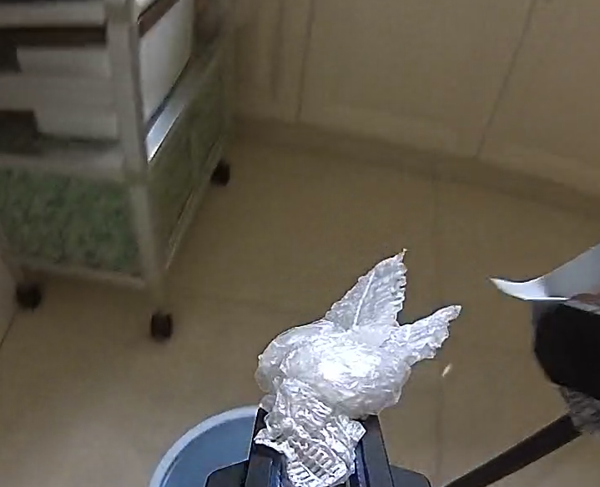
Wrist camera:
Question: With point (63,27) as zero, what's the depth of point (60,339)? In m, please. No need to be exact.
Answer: 0.28 m

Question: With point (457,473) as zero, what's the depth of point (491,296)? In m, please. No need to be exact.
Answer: 0.26 m

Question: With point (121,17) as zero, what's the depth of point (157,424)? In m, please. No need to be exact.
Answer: 0.23 m

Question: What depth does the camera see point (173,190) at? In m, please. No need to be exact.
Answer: 0.86 m

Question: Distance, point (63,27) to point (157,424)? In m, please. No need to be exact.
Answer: 0.61 m

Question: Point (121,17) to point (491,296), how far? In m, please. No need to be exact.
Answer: 0.84 m

